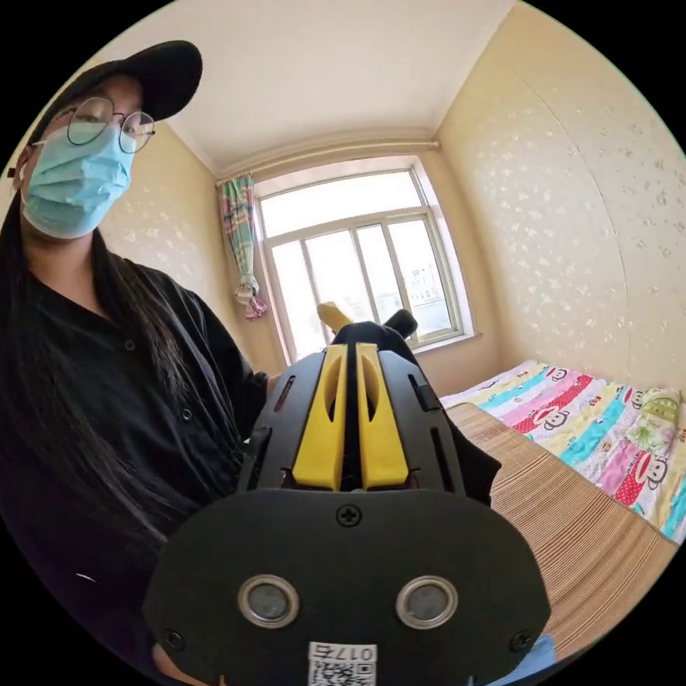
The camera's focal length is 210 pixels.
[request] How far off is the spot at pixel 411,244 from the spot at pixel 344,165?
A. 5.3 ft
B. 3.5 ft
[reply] B
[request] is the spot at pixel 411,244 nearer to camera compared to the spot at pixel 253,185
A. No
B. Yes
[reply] A
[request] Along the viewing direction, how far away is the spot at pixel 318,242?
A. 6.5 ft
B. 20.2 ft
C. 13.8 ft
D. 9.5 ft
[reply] A
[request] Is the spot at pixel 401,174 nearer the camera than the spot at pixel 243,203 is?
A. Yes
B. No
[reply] B
